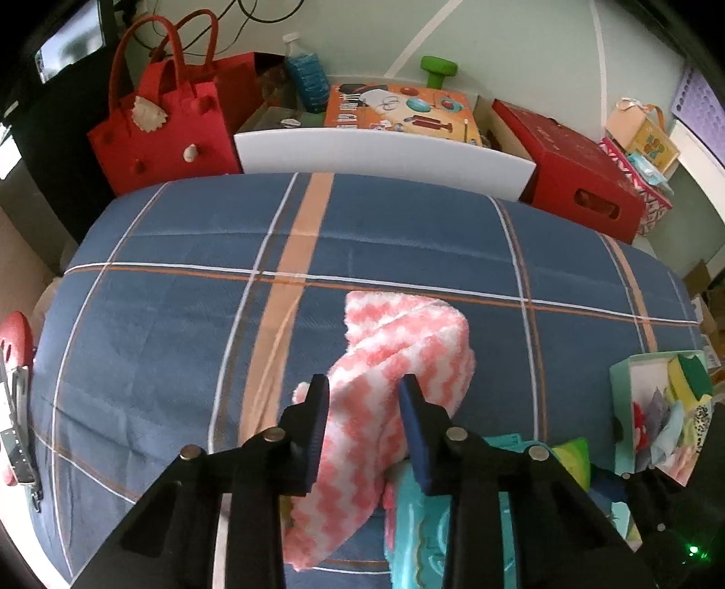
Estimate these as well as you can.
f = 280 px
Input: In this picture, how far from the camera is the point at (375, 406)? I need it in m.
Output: 0.125
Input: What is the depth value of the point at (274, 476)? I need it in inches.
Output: 2.5
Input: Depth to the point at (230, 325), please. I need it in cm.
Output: 19.7
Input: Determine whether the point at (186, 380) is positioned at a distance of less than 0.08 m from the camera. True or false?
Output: false
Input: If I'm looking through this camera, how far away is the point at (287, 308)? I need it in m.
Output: 0.206
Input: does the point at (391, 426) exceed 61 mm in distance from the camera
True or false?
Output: true
